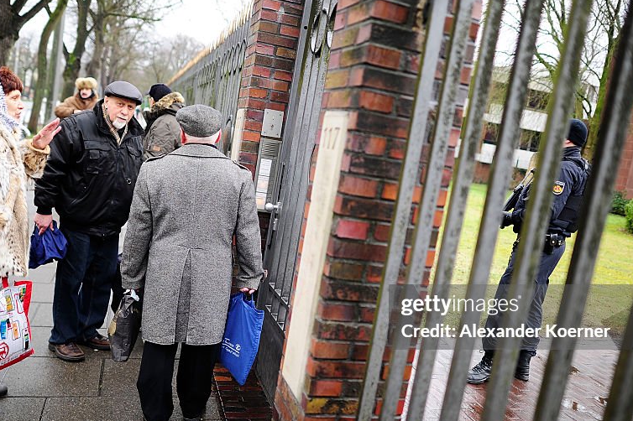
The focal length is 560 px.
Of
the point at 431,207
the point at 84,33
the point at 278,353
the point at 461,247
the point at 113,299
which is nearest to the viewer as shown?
the point at 431,207

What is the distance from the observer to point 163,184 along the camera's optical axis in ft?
10.3

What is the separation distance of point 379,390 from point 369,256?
1.96ft

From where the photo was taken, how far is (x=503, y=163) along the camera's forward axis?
1556 mm

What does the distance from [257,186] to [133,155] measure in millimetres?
968

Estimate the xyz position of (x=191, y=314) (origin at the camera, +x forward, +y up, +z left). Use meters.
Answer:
(3.21, -0.61, 0.73)

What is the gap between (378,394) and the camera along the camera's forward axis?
2.35 meters

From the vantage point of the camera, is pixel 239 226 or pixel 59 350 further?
pixel 59 350

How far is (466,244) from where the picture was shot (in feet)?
40.4

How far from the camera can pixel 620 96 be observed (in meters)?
1.26

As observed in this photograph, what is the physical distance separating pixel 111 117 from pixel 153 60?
3937 centimetres

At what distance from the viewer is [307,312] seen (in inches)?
92.1

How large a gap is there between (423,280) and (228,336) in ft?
5.45

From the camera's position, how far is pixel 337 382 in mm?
2263

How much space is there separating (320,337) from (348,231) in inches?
17.3

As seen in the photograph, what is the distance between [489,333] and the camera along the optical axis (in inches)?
159

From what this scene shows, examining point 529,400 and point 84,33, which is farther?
point 84,33

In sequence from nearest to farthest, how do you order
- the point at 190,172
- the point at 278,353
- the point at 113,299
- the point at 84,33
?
the point at 190,172 < the point at 278,353 < the point at 113,299 < the point at 84,33

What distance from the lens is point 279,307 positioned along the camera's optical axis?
397 centimetres

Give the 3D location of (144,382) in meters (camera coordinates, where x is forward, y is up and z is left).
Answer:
(3.28, -1.03, 1.03)

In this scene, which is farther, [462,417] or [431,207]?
[462,417]

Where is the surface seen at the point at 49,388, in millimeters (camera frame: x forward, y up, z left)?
(3621, -1184, 1768)

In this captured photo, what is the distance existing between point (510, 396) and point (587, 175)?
5.99ft
